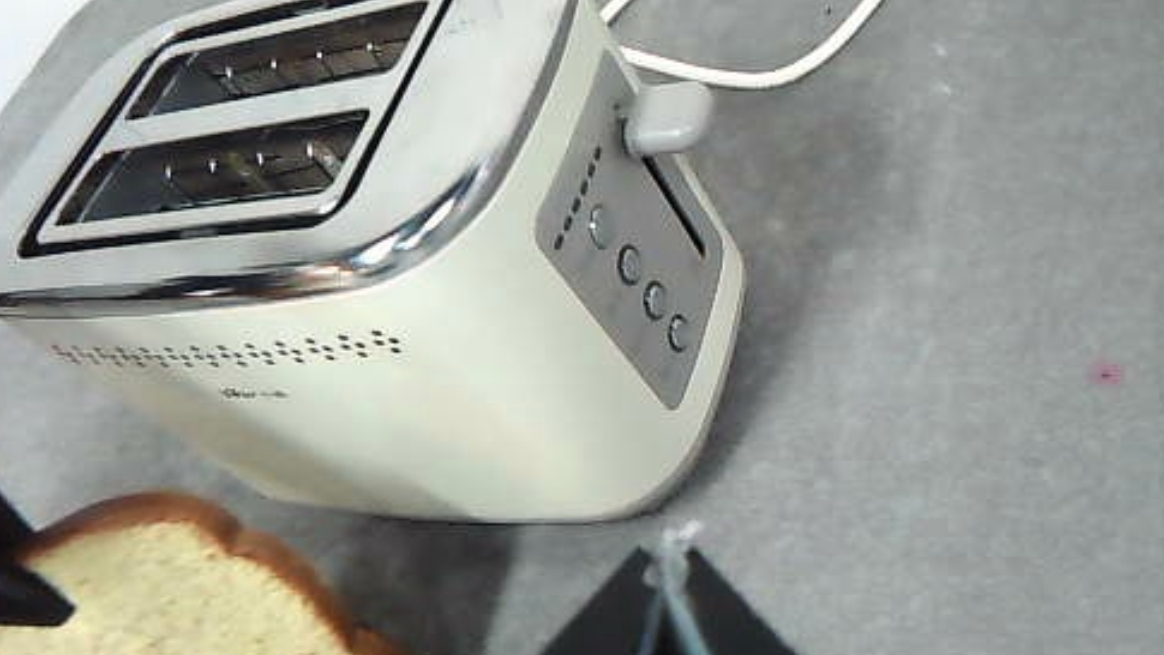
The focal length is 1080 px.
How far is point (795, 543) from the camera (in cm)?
40.5
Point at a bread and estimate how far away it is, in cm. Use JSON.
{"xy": [169, 649], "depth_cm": 34.1}
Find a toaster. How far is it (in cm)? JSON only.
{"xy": [375, 293], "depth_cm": 31.5}
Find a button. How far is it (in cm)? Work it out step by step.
Position in the image: (666, 116)
Endpoints: (625, 119), (709, 119)
Size in the image = 709 − 625 = 84 px
True size ≈ 2.8 cm
Distance from the camera = focal length × true size / size in the image = 1080 × 2.8 / 84 = 36.0 cm
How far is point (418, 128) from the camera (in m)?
0.33
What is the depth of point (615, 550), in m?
0.44
